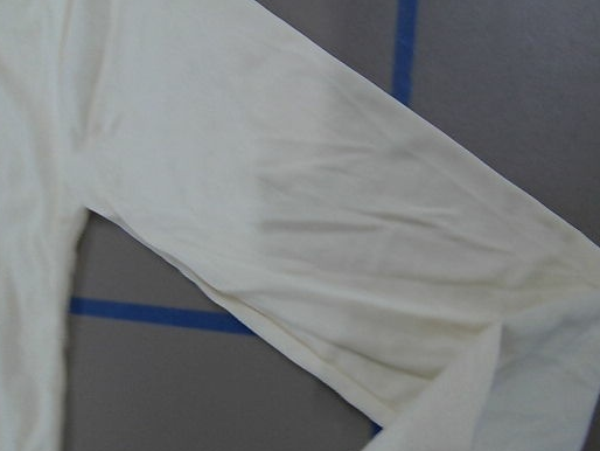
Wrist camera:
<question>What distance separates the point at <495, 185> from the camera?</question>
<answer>251 mm</answer>
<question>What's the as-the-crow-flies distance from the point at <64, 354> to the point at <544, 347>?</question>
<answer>256 mm</answer>
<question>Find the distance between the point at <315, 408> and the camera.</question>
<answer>268 mm</answer>
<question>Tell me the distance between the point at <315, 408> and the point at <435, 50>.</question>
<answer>187 mm</answer>
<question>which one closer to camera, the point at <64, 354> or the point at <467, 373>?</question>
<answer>The point at <467, 373></answer>
